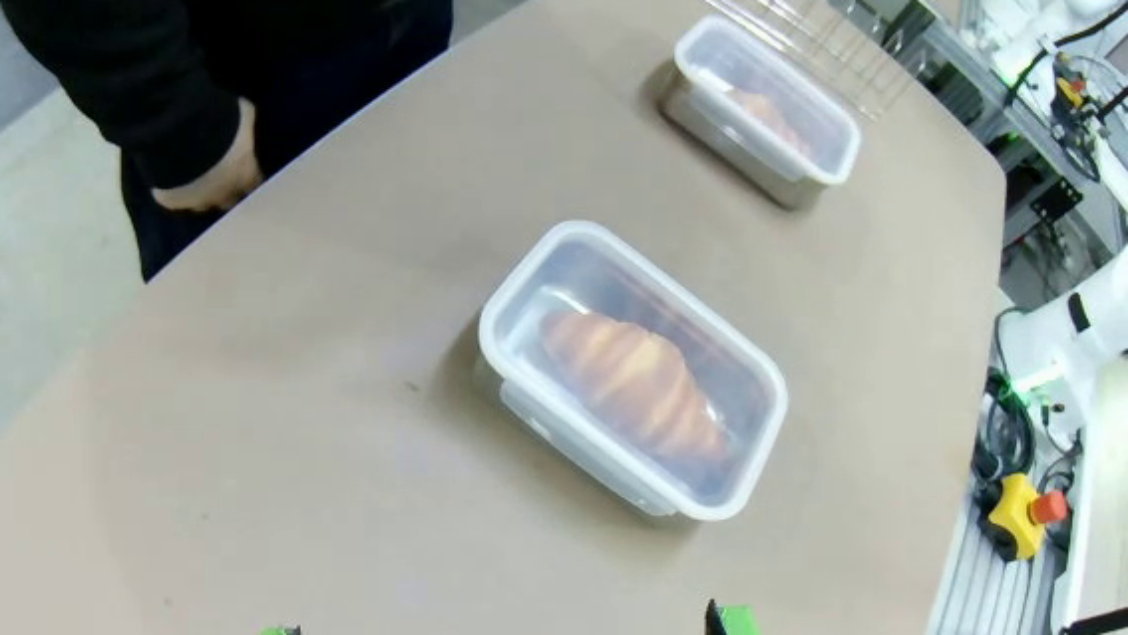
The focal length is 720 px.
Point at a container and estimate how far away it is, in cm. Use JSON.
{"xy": [661, 401], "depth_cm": 44.0}
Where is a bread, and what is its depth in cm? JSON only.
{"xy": [631, 377], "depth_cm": 43.8}
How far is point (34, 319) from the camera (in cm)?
124.9
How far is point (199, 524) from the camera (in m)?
0.372
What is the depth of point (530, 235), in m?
0.508
